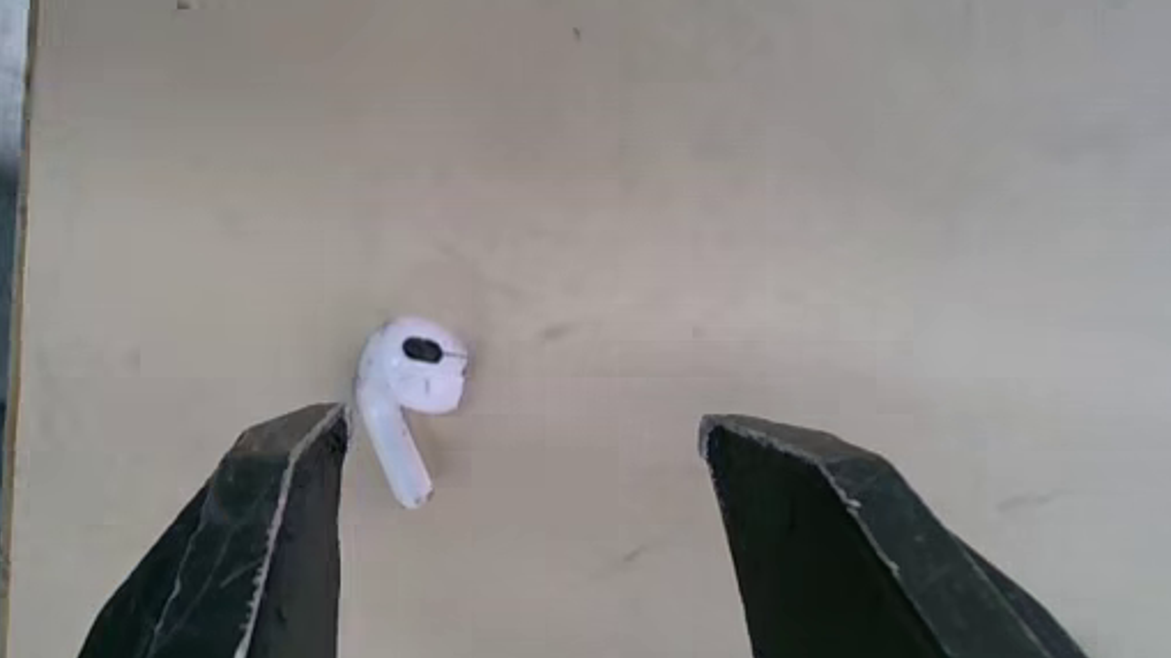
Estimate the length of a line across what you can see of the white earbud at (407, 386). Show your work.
Actual span ≈ 2.4 cm
Opposite edges: (382, 468), (427, 323)
Apparent span = √((427 - 382)² + (468 - 323)²) = 152 px
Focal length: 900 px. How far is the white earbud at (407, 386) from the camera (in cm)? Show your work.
Distance from the camera = focal length · actual span / apparent span = 900 · 2.4 / 152 = 14.2 cm
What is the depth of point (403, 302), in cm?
14.0
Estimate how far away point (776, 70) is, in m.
0.14
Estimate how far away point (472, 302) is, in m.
0.14
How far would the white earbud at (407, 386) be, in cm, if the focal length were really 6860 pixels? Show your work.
Distance from the camera = focal length · actual span / apparent span = 6860 · 2.4 / 152 = 108.3 cm
